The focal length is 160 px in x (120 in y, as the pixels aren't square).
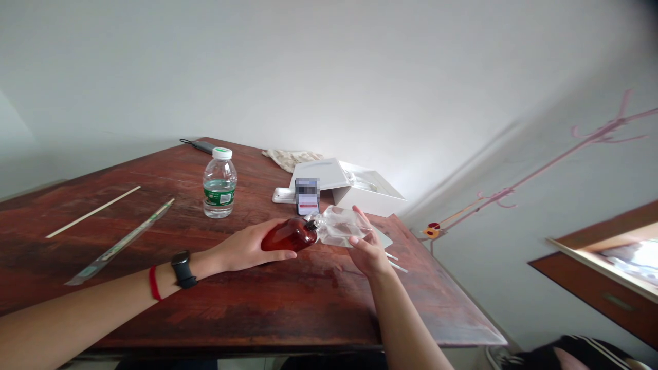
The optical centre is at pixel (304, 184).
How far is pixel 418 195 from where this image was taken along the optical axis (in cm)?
126.4

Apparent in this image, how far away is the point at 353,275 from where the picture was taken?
352 millimetres

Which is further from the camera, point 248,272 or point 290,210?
point 290,210

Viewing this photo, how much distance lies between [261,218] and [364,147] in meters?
0.929

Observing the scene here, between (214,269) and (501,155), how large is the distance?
1.567 meters

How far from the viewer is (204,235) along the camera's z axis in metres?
0.340

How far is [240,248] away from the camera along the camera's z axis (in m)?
0.260

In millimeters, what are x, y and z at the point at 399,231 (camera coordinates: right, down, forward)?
(328, 216, 555)

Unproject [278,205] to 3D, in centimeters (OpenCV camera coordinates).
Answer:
(-7.8, 8.7, 50.1)

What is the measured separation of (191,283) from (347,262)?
0.994ft

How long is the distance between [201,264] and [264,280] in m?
0.123

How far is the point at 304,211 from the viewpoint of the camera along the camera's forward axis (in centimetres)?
46.7

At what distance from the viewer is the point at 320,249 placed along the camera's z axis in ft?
1.281

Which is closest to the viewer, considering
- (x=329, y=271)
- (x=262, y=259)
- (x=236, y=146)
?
(x=262, y=259)

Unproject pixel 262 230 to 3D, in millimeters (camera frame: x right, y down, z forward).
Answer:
(-75, 110, 289)

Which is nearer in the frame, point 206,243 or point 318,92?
point 206,243

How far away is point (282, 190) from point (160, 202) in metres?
0.297

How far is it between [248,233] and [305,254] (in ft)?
0.537

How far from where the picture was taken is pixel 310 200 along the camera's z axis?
488mm

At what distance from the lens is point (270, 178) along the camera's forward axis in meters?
0.654

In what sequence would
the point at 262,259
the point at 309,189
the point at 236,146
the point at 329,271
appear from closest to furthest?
the point at 262,259, the point at 329,271, the point at 309,189, the point at 236,146

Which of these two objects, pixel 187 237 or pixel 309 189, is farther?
pixel 309 189

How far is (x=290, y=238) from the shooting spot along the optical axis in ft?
0.895
